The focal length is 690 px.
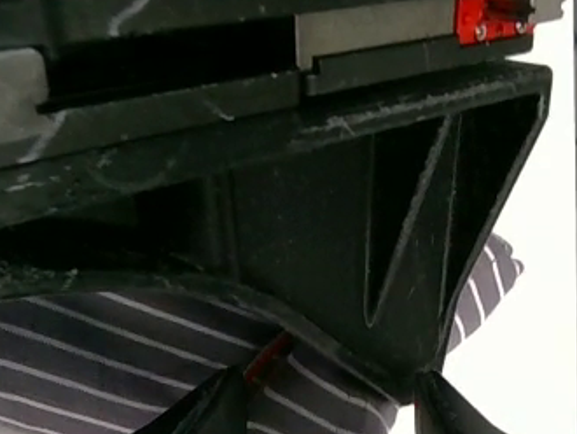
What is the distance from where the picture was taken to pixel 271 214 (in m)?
0.100

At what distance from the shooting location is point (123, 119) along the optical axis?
7.0cm

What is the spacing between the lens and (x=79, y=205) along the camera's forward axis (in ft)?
0.233

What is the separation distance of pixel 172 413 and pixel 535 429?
14.8cm

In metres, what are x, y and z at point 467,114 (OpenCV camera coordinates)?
(0.031, -0.017, 0.119)

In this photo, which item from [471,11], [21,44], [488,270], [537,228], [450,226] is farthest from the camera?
[537,228]

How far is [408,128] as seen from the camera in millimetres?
107

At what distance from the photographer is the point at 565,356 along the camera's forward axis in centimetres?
21.8

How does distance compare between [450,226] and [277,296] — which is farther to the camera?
[450,226]

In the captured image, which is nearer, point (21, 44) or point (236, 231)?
point (21, 44)

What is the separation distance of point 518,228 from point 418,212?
3.92 inches

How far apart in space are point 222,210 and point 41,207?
2.8cm

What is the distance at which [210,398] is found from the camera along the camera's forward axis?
12.1 centimetres

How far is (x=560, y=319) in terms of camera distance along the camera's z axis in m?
0.216

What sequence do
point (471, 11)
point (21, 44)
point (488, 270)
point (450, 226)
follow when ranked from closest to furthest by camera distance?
point (21, 44) < point (471, 11) < point (450, 226) < point (488, 270)

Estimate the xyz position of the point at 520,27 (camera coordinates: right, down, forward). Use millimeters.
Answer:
(35, -28, 104)

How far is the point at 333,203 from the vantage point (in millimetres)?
107

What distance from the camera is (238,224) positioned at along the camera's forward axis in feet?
0.314

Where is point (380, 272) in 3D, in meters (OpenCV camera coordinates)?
(0.016, 0.010, 0.120)

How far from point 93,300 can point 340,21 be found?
90 millimetres

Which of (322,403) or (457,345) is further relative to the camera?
(457,345)

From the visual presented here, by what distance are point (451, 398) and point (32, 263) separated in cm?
7.5

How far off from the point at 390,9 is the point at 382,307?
57 millimetres
